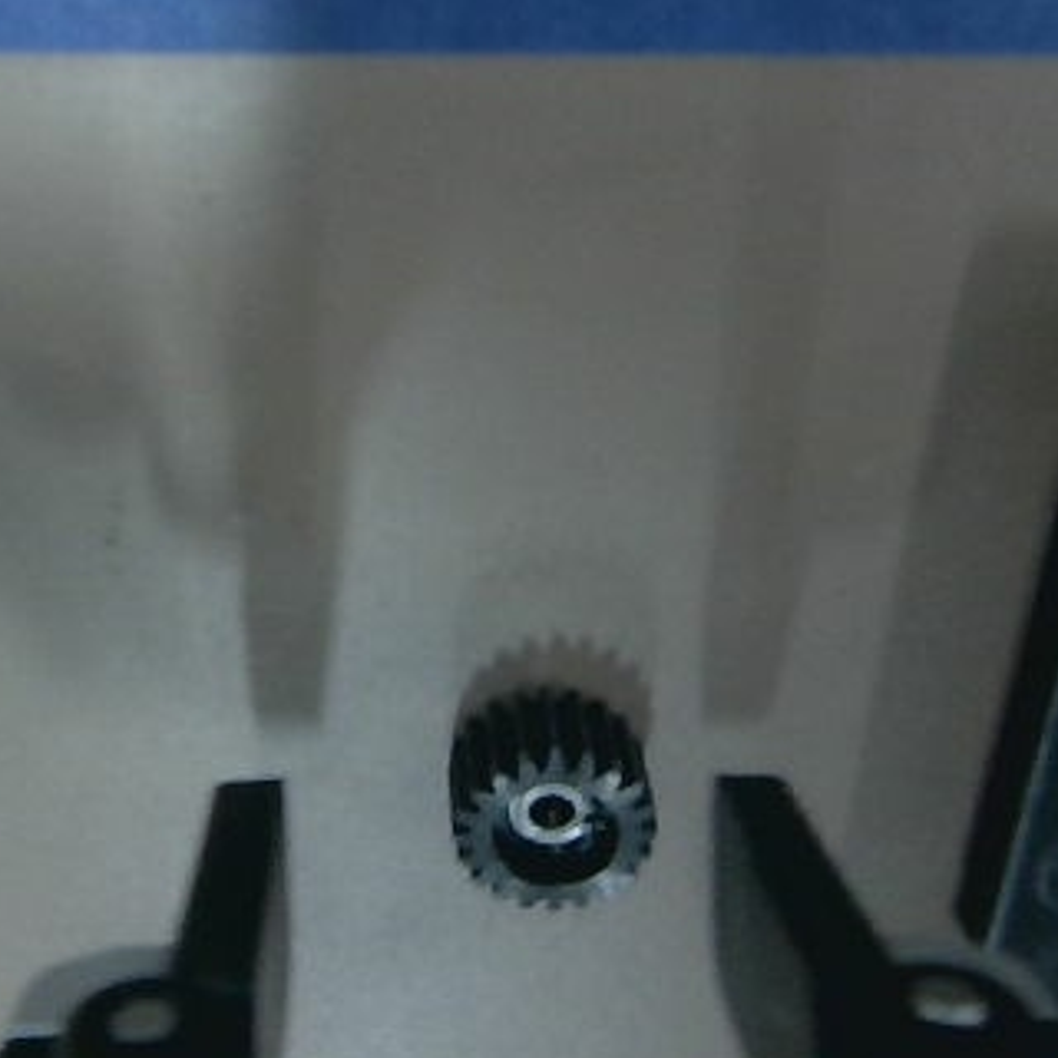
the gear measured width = 0.022 m
